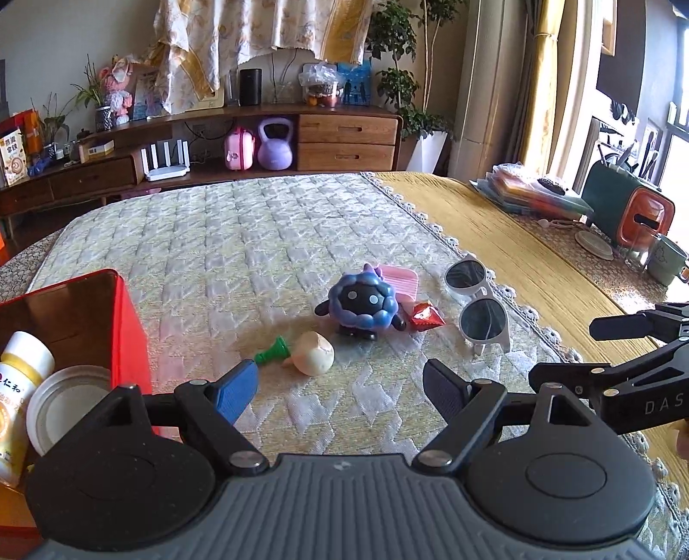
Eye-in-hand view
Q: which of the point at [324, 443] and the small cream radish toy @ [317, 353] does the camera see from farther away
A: the small cream radish toy @ [317, 353]
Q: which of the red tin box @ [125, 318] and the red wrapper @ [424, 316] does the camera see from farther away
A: the red wrapper
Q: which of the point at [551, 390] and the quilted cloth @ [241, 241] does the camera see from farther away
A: the quilted cloth @ [241, 241]
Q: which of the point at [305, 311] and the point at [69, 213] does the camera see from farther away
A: the point at [69, 213]
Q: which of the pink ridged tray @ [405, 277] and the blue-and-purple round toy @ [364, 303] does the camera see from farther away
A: the pink ridged tray
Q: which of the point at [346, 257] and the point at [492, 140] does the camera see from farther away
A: the point at [492, 140]
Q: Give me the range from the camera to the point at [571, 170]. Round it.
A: roughly 56 inches
